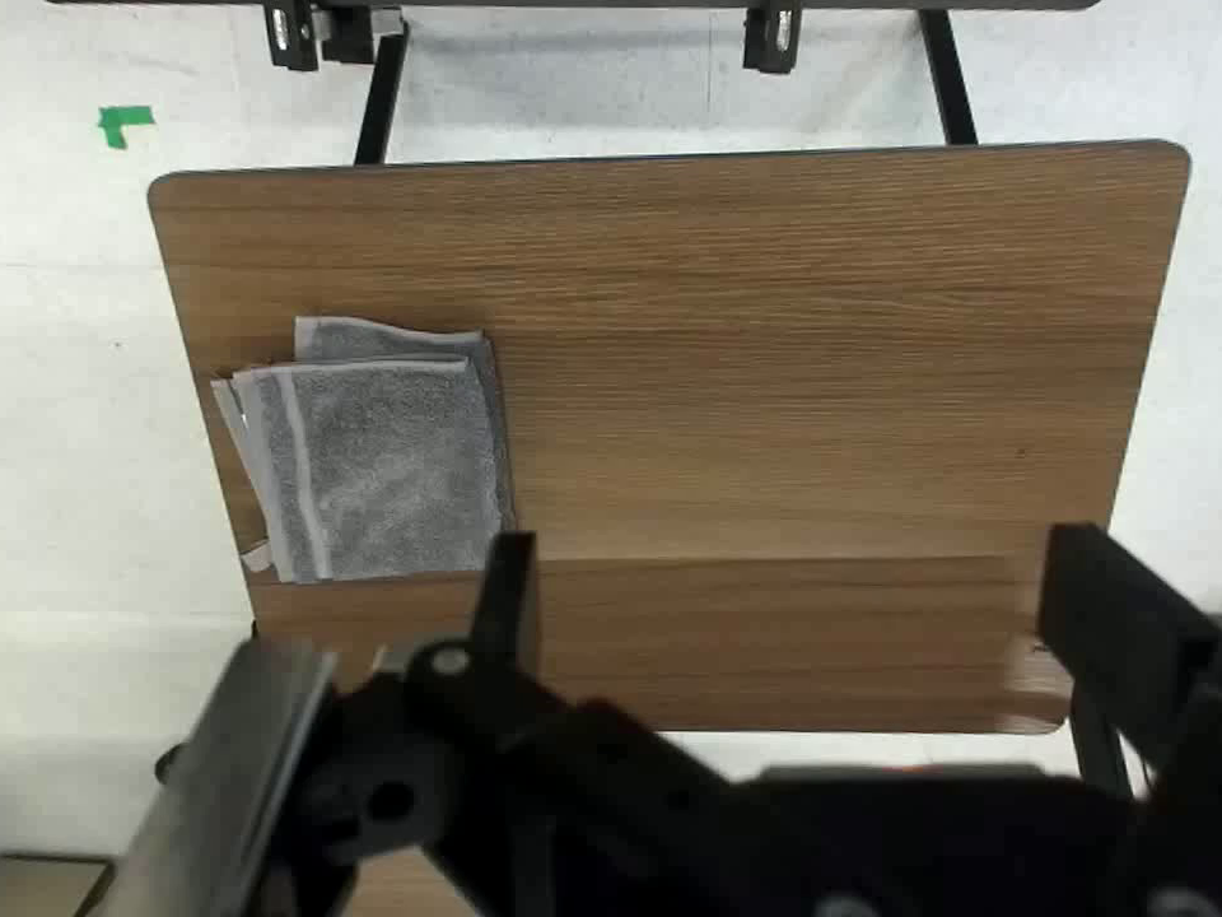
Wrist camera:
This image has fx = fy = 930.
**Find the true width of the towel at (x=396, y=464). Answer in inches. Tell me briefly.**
Measured across, the towel at (x=396, y=464) comes to 6.6 in.

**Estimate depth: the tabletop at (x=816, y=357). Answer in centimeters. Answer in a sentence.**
Relative to the camera, the tabletop at (x=816, y=357) sits at a depth of 59.2 cm.

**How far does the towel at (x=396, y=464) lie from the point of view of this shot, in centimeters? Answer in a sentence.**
The z-distance from the camera to the towel at (x=396, y=464) is 60.3 cm.

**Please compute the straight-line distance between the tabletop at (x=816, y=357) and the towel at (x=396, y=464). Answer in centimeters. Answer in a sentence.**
The direct distance between the tabletop at (x=816, y=357) and the towel at (x=396, y=464) works out to 27.8 cm.

